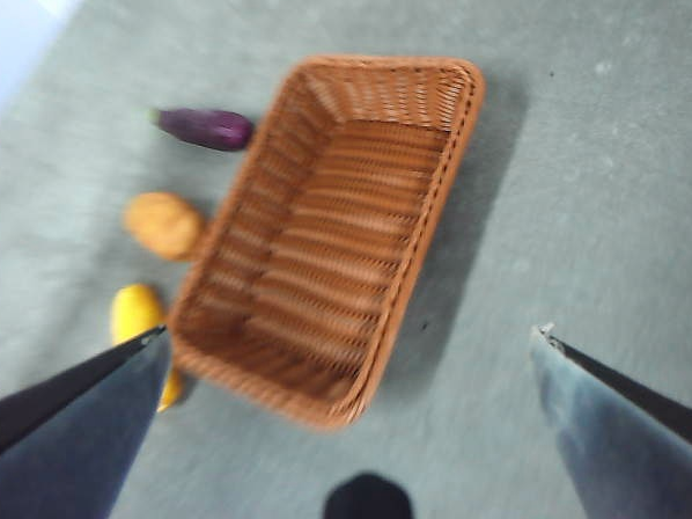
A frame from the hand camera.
If something struck the purple eggplant on its right as seen in the photo, would the purple eggplant move toward the middle or the edge of the frame? Format: JSON
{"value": "the edge"}

If the robot was trying to centre the purple eggplant, did its aim overshoot to the left? Format: JSON
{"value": "no"}

